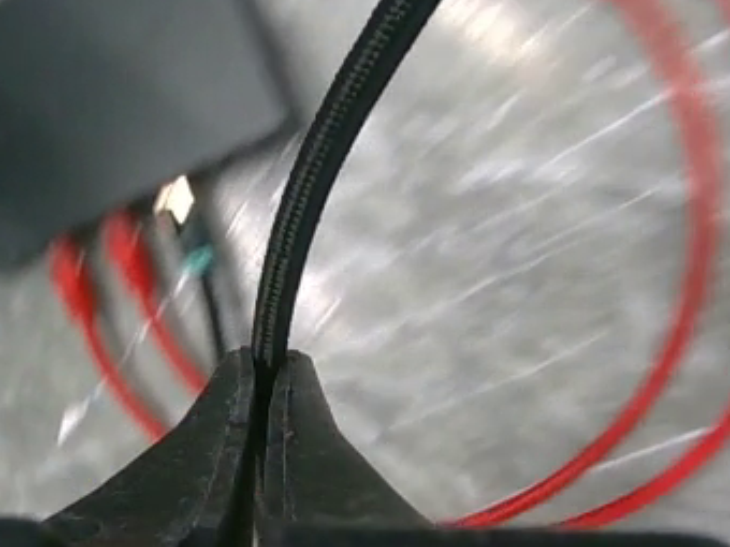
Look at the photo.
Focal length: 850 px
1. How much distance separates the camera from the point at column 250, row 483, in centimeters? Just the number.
9.4
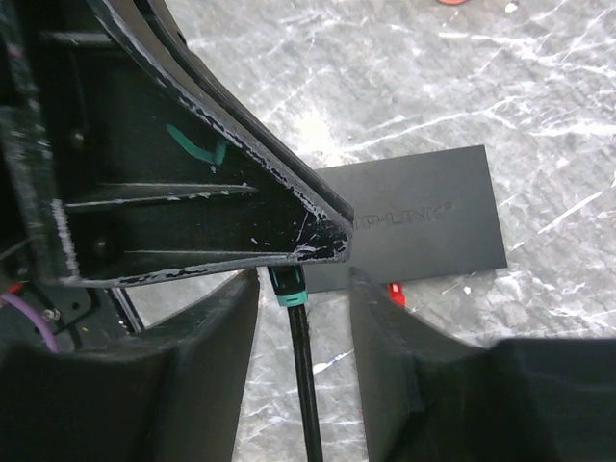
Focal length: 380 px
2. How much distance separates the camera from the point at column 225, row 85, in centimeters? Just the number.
35.4
